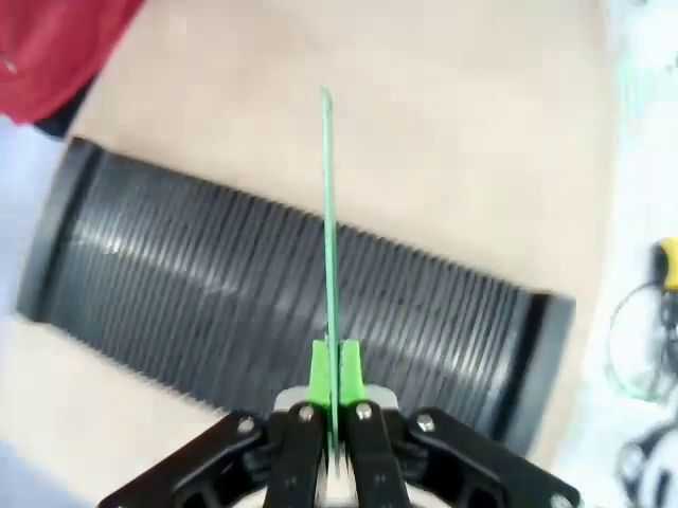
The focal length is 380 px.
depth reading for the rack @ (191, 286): 11.6 in
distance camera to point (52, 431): 11.3 in
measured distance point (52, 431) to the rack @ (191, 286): 9.2 in
